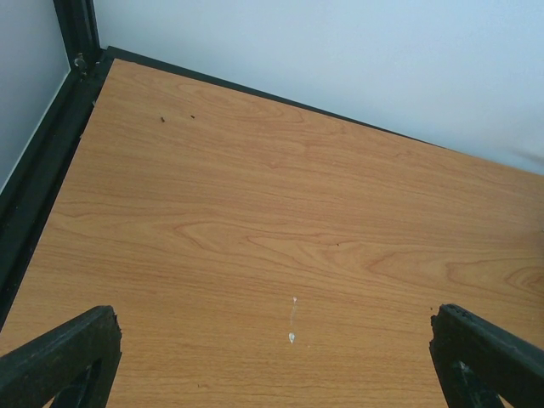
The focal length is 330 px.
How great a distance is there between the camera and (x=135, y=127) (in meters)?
0.35

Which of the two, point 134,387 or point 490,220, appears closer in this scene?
point 134,387

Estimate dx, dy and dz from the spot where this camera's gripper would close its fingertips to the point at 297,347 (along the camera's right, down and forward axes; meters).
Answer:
(0.023, 0.091, 0.199)

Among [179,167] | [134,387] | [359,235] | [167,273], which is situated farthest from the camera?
[359,235]

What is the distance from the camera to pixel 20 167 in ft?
1.10

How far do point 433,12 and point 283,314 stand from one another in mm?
344

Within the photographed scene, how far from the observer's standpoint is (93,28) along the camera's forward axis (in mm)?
383

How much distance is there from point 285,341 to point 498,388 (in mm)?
243

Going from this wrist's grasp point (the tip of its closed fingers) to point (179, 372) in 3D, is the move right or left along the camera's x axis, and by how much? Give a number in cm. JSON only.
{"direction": "left", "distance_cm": 7.1}

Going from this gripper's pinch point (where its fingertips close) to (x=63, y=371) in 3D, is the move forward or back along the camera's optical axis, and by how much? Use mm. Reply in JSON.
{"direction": "back", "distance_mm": 24}

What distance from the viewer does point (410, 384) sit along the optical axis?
1.015ft

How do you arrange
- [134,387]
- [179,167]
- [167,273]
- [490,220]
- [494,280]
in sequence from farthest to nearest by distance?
[490,220]
[494,280]
[179,167]
[167,273]
[134,387]

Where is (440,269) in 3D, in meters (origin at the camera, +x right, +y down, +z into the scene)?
(0.201, 0.076, 0.387)

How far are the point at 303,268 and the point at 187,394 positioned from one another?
0.15 meters

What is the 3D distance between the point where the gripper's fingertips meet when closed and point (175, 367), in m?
0.20

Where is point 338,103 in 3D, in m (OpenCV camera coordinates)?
(0.097, -0.142, 0.463)

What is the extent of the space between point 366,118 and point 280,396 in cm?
37.8

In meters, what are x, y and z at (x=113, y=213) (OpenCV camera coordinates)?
(-0.140, 0.008, 0.298)

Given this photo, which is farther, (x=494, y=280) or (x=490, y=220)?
(x=490, y=220)

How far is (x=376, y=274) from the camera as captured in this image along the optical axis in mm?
356

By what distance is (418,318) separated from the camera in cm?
34.6

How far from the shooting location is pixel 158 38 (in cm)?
39.7

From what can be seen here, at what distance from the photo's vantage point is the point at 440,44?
0.38 m

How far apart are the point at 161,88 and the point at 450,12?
32.2 centimetres

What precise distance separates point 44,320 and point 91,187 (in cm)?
11.8

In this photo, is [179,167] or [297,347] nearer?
[297,347]

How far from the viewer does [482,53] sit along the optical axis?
1.248ft
